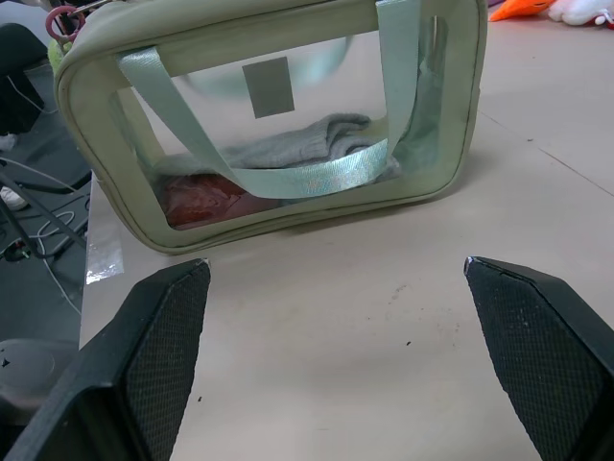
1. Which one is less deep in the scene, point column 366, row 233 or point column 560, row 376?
Point column 560, row 376.
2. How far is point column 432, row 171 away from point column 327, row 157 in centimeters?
7.8 centimetres.
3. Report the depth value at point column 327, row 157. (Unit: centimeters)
27.2 centimetres.
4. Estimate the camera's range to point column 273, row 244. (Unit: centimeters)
27.7 centimetres.
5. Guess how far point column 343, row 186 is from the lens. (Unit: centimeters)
26.6 centimetres.
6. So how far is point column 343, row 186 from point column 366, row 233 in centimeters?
3.7 centimetres.
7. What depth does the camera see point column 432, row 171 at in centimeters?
27.9 centimetres.
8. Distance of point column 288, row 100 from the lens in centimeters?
26.3 centimetres.
